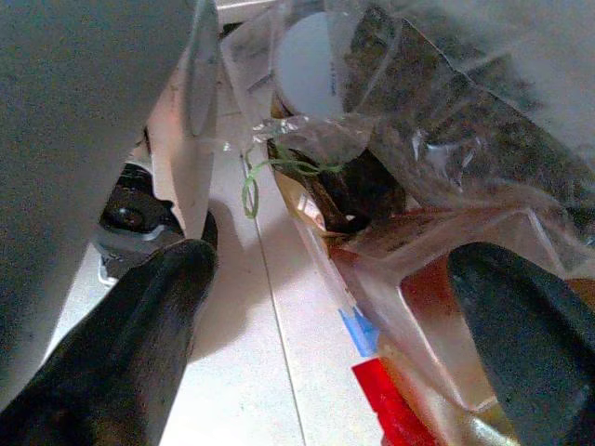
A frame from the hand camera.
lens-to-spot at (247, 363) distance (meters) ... 0.493
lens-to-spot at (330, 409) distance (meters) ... 0.489
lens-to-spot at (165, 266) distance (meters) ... 0.079
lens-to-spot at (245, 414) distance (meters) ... 0.483
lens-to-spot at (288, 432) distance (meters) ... 0.484
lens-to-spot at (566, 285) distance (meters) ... 0.074
